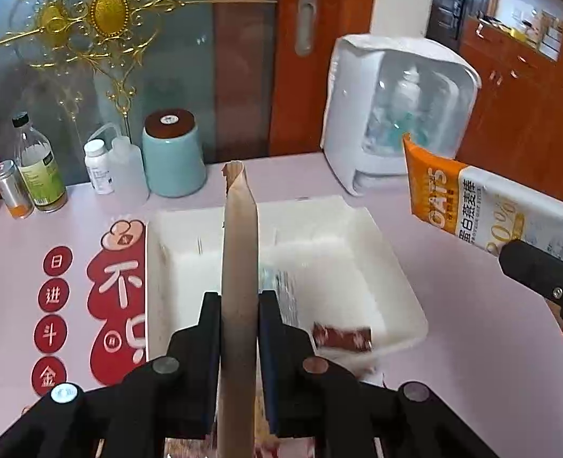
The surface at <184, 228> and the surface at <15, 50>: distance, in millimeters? 456 millimeters
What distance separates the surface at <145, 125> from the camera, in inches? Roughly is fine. 20 inches
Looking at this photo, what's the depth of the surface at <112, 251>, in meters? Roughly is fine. 0.48 meters
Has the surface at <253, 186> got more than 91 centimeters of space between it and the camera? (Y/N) N
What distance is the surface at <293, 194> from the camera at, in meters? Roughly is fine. 0.62 meters
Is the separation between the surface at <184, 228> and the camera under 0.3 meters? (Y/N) N
